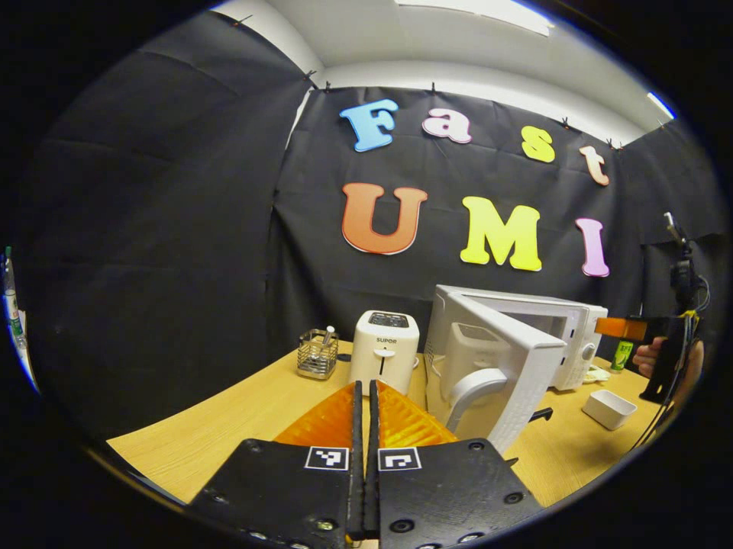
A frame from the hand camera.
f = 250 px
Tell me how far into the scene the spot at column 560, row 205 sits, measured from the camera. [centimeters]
77.5 centimeters
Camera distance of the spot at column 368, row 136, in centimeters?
90.3 centimeters
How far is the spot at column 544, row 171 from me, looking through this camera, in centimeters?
79.4 centimeters
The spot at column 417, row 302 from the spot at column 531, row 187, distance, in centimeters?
75.4 centimeters
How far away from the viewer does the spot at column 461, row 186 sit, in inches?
33.7 inches
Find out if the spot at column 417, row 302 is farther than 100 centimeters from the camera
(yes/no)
no
